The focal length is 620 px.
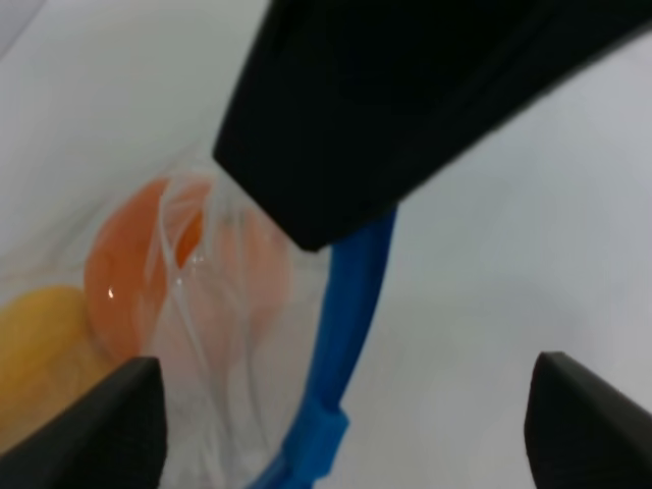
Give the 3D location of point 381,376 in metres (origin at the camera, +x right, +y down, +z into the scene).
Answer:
(0.021, 0.055, 0.264)

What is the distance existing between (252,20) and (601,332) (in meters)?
0.25

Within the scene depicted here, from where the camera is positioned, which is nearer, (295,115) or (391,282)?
(295,115)

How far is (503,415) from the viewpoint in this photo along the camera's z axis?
0.817ft

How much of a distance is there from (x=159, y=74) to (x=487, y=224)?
0.668 ft

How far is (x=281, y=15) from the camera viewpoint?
0.06 metres

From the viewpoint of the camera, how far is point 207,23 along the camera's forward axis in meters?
0.36

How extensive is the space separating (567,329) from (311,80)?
222 millimetres

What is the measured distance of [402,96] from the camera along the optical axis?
0.06 meters

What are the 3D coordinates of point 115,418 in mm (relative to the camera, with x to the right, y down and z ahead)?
(-34, 27, 98)

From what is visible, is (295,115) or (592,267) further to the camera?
(592,267)

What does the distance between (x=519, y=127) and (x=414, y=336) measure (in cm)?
11.4

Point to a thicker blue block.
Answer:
(317, 442)

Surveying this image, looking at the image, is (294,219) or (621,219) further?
(621,219)

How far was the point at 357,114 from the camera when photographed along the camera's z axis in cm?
6.7

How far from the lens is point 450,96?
0.06m

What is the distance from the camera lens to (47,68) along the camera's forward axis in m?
0.37

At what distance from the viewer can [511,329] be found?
0.26 m
